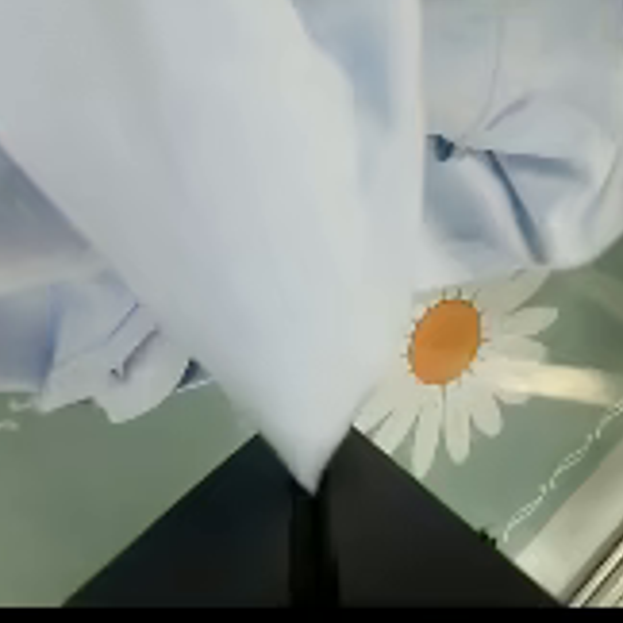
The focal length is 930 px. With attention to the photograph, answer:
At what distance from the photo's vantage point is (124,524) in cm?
33.7

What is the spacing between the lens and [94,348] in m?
0.302

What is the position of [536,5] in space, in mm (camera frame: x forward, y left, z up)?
(312, -77, 104)

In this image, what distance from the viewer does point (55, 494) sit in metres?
0.318

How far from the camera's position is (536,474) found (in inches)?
17.60

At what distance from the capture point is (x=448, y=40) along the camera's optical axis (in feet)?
0.972

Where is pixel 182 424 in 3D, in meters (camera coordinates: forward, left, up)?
(0.335, 0.046, -0.041)

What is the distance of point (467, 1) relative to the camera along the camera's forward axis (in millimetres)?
302

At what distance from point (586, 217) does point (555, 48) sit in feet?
0.239

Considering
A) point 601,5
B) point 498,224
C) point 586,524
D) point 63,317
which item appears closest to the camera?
point 63,317

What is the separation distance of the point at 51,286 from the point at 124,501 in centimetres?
9.2

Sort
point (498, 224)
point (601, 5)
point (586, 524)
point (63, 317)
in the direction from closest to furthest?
point (63, 317) < point (601, 5) < point (498, 224) < point (586, 524)

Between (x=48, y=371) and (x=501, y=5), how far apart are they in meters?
0.191

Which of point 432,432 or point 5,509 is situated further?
point 432,432

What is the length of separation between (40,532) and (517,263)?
218 millimetres

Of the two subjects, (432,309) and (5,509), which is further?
(432,309)

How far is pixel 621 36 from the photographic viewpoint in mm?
337

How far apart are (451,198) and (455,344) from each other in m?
0.066

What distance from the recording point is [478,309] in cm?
39.2

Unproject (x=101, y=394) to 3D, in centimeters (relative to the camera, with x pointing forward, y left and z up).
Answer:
(31.3, 7.1, -2.8)

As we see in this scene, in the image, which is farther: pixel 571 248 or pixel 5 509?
pixel 571 248

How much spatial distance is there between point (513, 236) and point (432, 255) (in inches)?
1.53

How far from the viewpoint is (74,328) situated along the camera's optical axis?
29.5 centimetres
